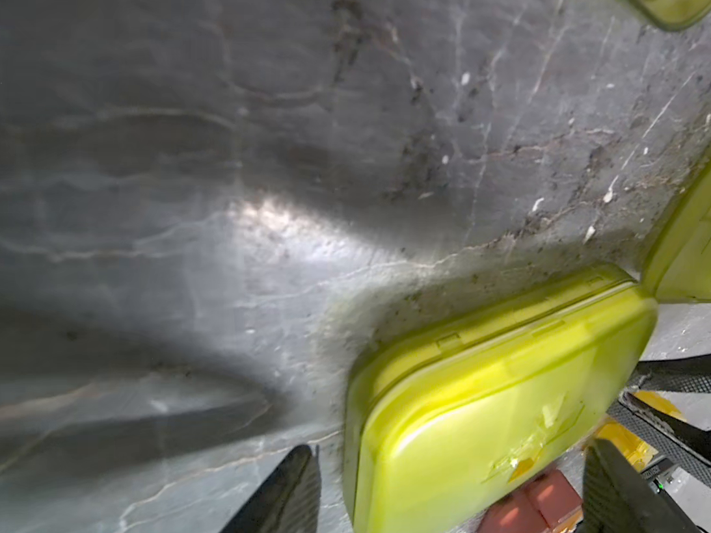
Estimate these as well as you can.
[INFO] the surface at (560, 485) range from camera: 230 mm
[INFO] the surface at (518, 412) distance from lens: 108 mm
[INFO] the surface at (174, 329) depth from viewpoint: 80 mm
[INFO] the surface at (406, 322) depth from viewpoint: 104 mm
[INFO] farthest of the surface at (205, 33) and the surface at (239, 476): the surface at (239, 476)
[INFO] direct distance the surface at (406, 322)–the surface at (205, 33): 69 mm
[INFO] measured depth of the surface at (689, 247): 138 mm
